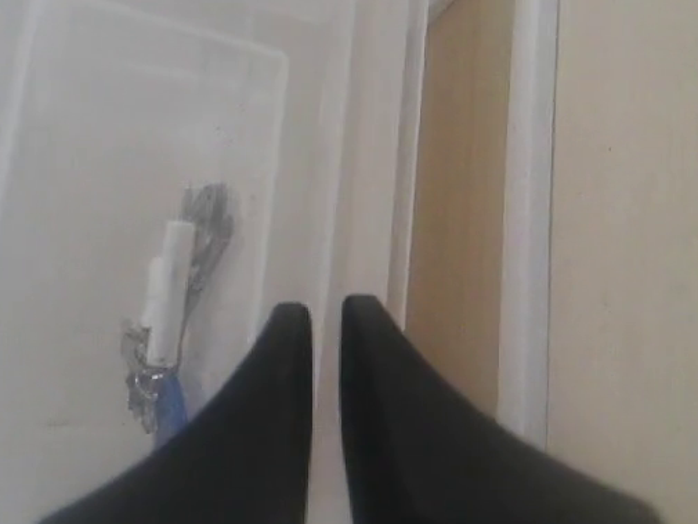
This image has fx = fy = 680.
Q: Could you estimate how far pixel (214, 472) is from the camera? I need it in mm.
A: 67 mm
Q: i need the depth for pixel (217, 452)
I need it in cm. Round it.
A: 7 cm
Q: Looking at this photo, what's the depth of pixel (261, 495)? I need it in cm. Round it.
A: 6 cm
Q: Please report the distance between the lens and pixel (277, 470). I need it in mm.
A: 67 mm
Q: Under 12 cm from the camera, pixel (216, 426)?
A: yes
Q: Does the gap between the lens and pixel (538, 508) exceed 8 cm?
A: no
